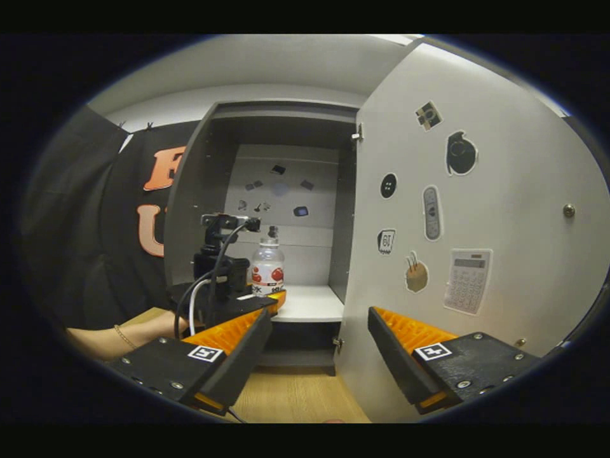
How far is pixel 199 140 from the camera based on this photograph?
34.6 centimetres

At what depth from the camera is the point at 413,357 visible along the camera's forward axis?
0.060 m

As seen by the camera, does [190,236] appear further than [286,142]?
No

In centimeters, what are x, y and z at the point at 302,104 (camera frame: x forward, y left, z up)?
(39.1, 1.3, 37.2)

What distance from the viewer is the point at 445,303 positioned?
119mm

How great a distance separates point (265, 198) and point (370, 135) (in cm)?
43.7

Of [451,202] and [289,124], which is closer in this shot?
[451,202]

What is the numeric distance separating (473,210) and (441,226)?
0.042 meters

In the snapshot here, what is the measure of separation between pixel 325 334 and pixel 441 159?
63.7 centimetres

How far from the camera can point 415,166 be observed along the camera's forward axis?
183mm

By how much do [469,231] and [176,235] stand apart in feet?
1.530

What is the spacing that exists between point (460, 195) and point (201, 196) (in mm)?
525

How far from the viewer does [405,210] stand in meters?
0.205

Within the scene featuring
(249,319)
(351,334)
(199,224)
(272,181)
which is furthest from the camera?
(272,181)

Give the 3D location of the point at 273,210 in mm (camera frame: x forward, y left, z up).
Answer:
(654, 108, 74)

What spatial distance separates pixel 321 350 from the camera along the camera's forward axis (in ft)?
1.481

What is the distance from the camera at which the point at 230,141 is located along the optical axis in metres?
0.548

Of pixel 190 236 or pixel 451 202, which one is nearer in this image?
pixel 451 202

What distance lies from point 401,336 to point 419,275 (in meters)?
0.100

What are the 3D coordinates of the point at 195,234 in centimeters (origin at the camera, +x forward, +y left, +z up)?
(42.9, 28.0, -0.9)

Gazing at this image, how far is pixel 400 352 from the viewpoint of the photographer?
68 millimetres

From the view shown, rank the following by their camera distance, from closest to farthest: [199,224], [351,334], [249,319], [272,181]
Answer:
[249,319], [351,334], [199,224], [272,181]

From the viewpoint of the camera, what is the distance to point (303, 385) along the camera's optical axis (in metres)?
0.359
